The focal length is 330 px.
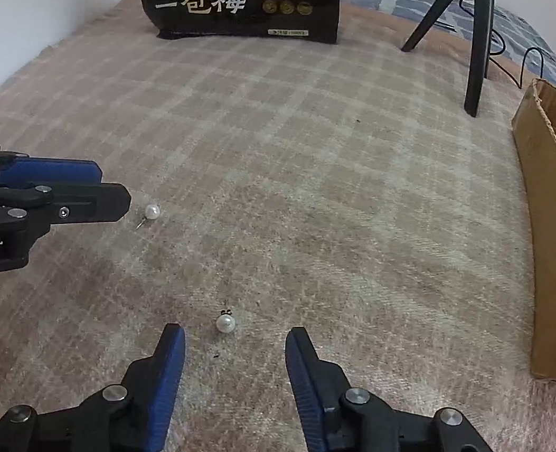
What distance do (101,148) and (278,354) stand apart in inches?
7.72

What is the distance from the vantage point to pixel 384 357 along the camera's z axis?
13.7 centimetres

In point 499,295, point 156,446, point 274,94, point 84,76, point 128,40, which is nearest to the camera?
point 156,446

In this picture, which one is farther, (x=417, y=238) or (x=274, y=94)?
(x=274, y=94)

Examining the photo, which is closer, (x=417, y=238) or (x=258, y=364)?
(x=258, y=364)

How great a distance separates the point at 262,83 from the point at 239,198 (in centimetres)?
13.7

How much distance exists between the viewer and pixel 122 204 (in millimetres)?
143

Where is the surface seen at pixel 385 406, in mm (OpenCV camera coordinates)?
(30, 46, 72)

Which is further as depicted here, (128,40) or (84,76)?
(128,40)

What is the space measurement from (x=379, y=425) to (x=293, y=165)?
16.5cm

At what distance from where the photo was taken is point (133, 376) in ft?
0.26

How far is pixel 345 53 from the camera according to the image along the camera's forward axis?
0.32 meters

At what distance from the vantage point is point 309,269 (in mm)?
163

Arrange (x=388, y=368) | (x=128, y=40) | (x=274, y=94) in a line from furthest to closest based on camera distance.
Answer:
(x=128, y=40), (x=274, y=94), (x=388, y=368)

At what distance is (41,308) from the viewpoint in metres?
0.14

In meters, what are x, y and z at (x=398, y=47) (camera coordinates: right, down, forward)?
(0.160, -0.225, 0.347)

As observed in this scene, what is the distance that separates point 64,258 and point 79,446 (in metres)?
0.15

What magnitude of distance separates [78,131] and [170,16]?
0.21 meters

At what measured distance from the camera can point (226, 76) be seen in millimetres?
276

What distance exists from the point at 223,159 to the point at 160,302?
104 millimetres

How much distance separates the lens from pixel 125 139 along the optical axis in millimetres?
223

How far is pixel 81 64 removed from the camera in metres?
0.32

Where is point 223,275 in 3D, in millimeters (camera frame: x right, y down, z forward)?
(-27, 25, 159)
